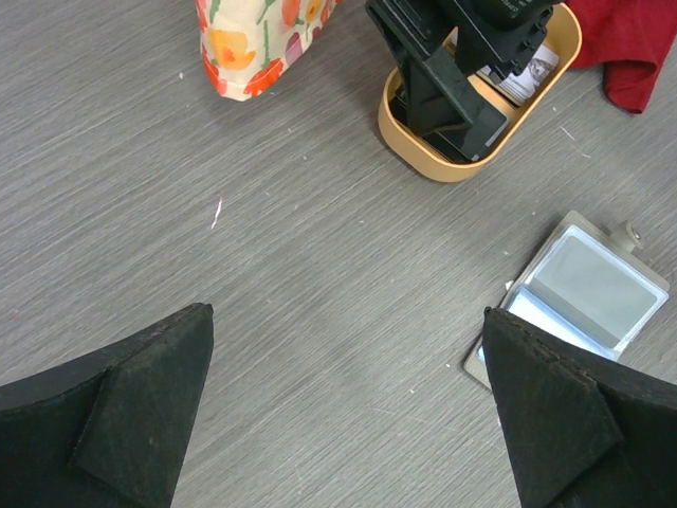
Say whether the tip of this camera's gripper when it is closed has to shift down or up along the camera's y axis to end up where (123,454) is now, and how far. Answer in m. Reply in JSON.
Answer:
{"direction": "down", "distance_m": 0.021}

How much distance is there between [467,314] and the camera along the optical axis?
1.178ft

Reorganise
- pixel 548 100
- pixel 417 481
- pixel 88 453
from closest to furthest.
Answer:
pixel 88 453, pixel 417 481, pixel 548 100

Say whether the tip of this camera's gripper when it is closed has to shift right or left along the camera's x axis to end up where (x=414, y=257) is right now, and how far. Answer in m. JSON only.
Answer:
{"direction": "right", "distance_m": 0.058}

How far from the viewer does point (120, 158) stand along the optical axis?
36.3cm

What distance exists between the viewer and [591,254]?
0.348 m

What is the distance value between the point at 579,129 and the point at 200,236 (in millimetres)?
340

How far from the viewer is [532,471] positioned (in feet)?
0.343

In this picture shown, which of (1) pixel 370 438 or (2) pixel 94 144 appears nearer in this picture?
(1) pixel 370 438

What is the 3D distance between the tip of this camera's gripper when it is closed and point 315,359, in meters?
0.204

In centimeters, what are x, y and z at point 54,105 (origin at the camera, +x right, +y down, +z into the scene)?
(-22.5, -11.8, 36.7)

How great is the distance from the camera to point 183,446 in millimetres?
123

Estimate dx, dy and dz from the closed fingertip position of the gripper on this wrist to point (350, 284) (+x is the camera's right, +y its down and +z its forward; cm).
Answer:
(0.7, 0.5, 20.8)

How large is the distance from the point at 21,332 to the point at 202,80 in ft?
0.772

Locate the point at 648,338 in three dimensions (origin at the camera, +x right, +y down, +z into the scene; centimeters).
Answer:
(25.8, 7.0, 36.7)

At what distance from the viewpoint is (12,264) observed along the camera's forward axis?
1.116 ft

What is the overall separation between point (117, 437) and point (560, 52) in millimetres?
441

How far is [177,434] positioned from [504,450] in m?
0.295

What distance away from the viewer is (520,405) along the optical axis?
0.112m

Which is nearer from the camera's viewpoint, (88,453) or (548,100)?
(88,453)

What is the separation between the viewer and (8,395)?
7.4 centimetres

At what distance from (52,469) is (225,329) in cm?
27.6

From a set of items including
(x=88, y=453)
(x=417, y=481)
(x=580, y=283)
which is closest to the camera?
(x=88, y=453)

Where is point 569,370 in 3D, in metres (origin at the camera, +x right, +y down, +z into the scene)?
(0.045, 0.023, 0.087)

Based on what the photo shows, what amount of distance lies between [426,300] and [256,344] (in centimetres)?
13.5

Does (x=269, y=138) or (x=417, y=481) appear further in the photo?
(x=269, y=138)

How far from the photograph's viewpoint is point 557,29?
1.273 ft
